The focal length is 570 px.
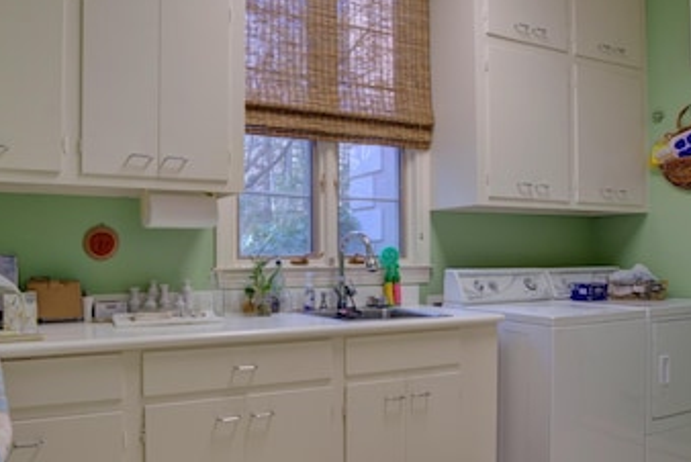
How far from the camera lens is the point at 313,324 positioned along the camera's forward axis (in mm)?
2165

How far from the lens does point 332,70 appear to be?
109 inches

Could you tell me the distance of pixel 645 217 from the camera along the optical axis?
3.50 m

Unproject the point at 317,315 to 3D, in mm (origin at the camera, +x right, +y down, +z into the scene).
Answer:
(-131, 385, 2536)

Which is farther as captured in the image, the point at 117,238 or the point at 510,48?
the point at 510,48

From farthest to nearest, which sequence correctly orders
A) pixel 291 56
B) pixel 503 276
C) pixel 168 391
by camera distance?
pixel 503 276, pixel 291 56, pixel 168 391

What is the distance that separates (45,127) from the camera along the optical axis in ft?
6.18

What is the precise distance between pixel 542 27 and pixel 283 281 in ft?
6.15

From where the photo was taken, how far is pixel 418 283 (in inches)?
119

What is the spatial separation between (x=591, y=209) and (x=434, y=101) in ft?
3.52

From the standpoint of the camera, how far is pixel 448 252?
3.15 m

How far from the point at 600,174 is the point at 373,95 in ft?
4.46

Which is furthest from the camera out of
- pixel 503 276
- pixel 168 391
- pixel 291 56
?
pixel 503 276

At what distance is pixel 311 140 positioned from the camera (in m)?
2.80

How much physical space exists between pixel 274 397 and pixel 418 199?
4.84ft

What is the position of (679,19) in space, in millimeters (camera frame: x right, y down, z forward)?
(1823, -1152, 3335)

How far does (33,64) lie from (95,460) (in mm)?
1320

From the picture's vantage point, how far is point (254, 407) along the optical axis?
1.97 meters

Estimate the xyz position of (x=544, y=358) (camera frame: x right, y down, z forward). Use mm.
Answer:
(838, 548, 2451)

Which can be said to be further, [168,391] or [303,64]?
[303,64]

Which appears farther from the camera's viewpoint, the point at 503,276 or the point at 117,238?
the point at 503,276

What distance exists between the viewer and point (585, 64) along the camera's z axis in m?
3.24

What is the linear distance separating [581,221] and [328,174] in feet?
5.93
